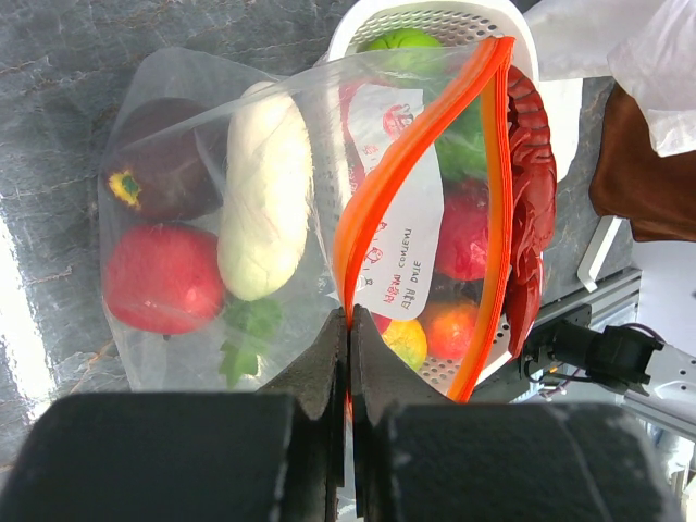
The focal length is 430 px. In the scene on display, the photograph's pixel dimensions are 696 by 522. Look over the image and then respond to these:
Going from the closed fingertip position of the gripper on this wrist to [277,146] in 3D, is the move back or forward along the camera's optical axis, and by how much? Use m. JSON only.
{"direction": "forward", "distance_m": 0.084}

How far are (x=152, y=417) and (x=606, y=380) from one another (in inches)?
26.51

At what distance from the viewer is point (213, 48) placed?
1.036 feet

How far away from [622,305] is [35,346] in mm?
907

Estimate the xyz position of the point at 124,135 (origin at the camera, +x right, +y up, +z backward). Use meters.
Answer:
(-0.157, 0.087, -0.289)

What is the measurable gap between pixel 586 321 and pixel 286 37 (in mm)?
659

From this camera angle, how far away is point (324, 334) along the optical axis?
11.7 centimetres

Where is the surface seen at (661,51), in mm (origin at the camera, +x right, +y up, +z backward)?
(232, 159, -318)

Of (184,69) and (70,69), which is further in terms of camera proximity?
(184,69)

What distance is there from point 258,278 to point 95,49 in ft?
0.615

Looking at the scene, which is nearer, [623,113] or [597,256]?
[623,113]

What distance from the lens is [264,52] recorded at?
1.108 ft

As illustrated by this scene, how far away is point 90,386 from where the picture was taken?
31.1 cm

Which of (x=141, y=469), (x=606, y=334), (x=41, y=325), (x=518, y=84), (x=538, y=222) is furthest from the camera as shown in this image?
(x=606, y=334)

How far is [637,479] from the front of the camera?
0.030 metres

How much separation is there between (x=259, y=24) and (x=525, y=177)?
0.804ft

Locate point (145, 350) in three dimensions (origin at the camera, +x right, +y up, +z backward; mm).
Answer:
(-159, -67, -322)

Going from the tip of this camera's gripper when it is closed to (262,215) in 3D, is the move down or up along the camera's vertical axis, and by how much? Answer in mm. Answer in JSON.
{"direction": "up", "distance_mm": 44}

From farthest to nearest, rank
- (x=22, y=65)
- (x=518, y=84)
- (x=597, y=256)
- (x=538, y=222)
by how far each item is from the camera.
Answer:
1. (x=597, y=256)
2. (x=538, y=222)
3. (x=518, y=84)
4. (x=22, y=65)

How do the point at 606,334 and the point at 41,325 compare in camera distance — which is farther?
the point at 606,334

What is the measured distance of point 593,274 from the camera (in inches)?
27.31

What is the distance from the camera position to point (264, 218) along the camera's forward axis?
236 millimetres

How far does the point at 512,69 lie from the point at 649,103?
11.5cm

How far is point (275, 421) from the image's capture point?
0.033 metres

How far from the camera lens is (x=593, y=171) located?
66.5 centimetres

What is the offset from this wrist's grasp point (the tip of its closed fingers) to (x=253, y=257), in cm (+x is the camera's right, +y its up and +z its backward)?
(-5.6, 2.2, -9.5)

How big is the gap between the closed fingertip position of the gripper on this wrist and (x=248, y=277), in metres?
0.119
